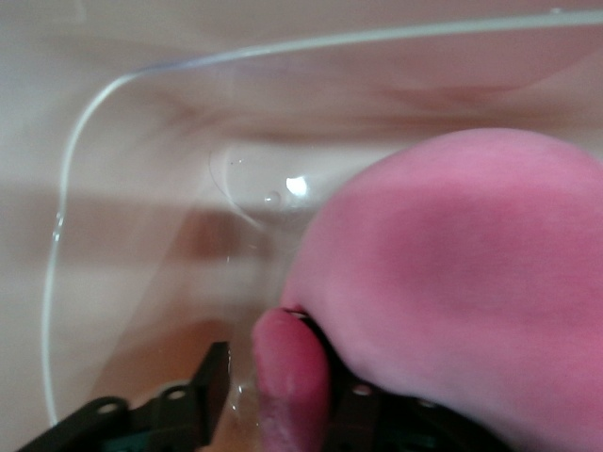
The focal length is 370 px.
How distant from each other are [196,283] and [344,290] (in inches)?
4.38

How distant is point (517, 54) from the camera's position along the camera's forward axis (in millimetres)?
161

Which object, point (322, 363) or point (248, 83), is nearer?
point (322, 363)

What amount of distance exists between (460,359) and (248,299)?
13.5cm

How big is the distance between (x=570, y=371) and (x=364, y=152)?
13.1cm

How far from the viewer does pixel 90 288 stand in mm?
163

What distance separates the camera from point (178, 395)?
0.377 ft

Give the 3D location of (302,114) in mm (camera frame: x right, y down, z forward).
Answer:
(0, -62, 200)

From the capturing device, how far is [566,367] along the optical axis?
0.102 metres

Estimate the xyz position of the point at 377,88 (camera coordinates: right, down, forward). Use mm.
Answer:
(38, -71, 186)

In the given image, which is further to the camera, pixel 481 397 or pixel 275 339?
pixel 275 339

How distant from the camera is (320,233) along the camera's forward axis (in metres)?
0.153

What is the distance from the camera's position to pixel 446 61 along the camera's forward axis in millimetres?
171

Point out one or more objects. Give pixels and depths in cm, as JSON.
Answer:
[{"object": "toy", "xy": [452, 283], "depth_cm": 12.4}]

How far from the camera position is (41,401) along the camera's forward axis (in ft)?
0.471

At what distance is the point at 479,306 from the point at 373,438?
5.5 cm

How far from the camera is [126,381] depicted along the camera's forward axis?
0.181 metres

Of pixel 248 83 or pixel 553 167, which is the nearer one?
pixel 553 167
